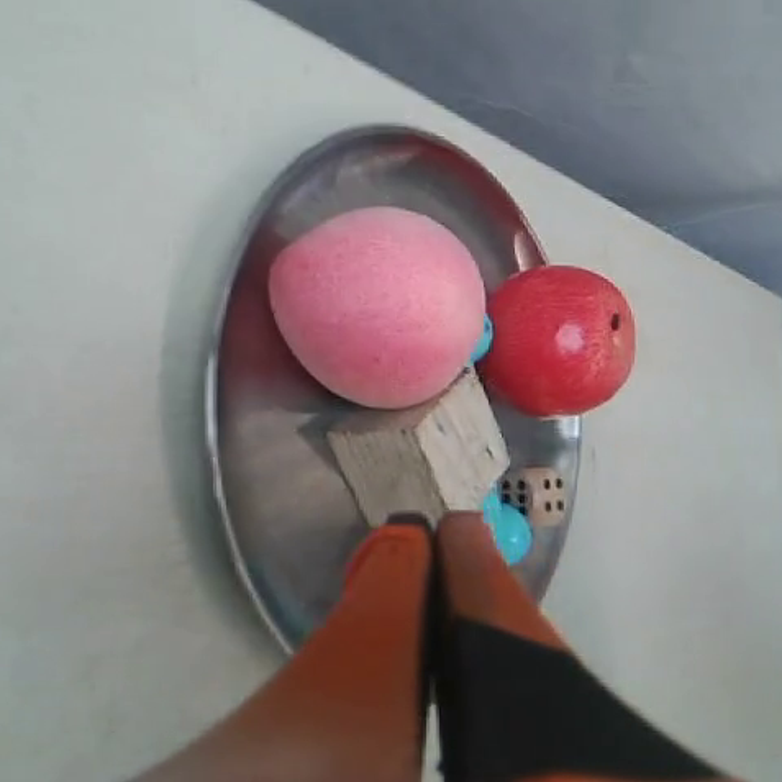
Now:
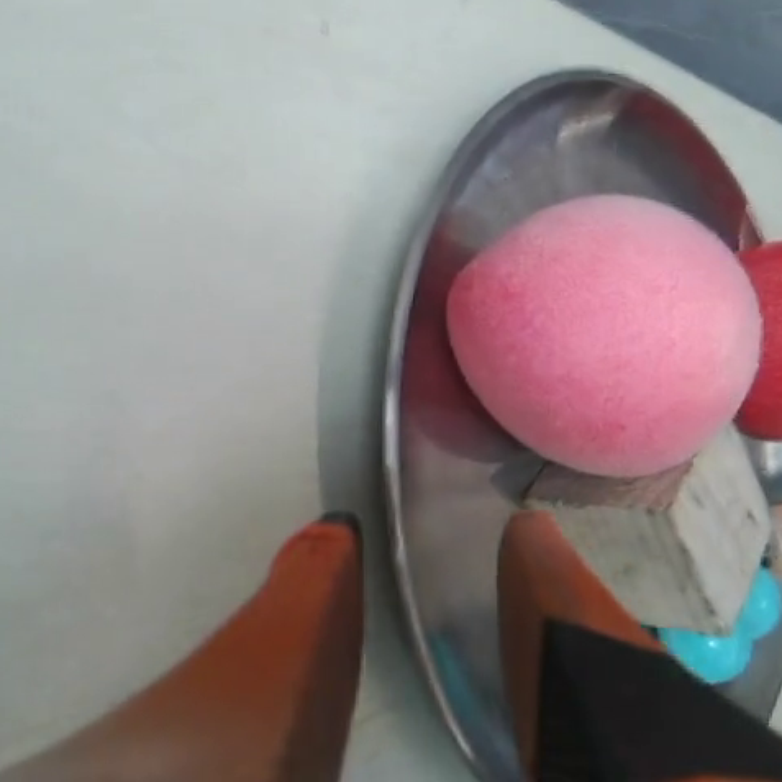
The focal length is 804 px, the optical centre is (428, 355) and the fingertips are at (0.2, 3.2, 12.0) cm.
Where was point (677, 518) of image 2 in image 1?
[421, 437]
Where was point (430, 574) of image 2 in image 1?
[246, 491]
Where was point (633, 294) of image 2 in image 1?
[385, 267]
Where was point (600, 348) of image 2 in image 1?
[361, 303]
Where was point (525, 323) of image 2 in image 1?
[315, 285]
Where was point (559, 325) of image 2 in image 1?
[336, 286]
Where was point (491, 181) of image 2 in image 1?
[315, 195]
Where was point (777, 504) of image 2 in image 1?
[538, 465]
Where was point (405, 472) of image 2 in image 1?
[225, 390]
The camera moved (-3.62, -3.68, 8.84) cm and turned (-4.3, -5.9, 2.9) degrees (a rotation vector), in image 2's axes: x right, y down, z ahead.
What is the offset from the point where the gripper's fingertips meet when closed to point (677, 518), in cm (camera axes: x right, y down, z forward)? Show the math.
Match in image 1: (421, 437)
Lens distortion: small
Without the rotation = (421, 437) rotated by (4.3, 5.9, -2.9) degrees = (506, 375)
Disparity in x = 506 - 677 = -171 px
Pixels from centre = 506 - 428 = 78 px
Depth = (focal length * move right - pixels from centre * move ahead) / disparity = (804 * (-3.62) - 78 * 8.84) / (-171) = (-2910.48 - 689.52) / (-171) = -3600 / (-171) = 21.1 cm
Right of the camera = (x - centre x) * depth / focal length = (677 - 428) * 21.1 / 804 = 6.5 cm
Down from the camera = (y - centre y) * depth / focal length = (518 - 355) * 21.1 / 804 = 4.3 cm
Offset = (right, down, depth) - fingertips = (6.5, 4.3, 21.1) - (0.2, 3.2, 12.0) = (6.3, 1.1, 9.1) cm
Would the fingertips close on that exact spot? no
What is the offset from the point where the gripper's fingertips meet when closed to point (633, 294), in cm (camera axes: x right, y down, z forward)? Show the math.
Match in image 1: (385, 267)
Lens distortion: small
Without the rotation = (385, 267) rotated by (4.3, 5.9, -2.9) degrees = (462, 206)
Disparity in x = 462 - 633 = -171 px
Pixels from centre = 462 - 428 = 34 px
Depth = (focal length * move right - pixels from centre * move ahead) / disparity = (804 * (-3.62) - 34 * 8.84) / (-171) = (-2910.48 - 300.56) / (-171) = -3211.04 / (-171) = 18.8 cm
Right of the camera = (x - centre x) * depth / focal length = (633 - 428) * 18.8 / 804 = 4.8 cm
Down from the camera = (y - centre y) * depth / focal length = (294 - 355) * 18.8 / 804 = -1.4 cm
Offset = (right, down, depth) - fingertips = (4.8, -1.4, 18.8) - (0.2, 3.2, 12.0) = (4.6, -4.6, 6.8) cm
Would the fingertips close on that exact spot? no
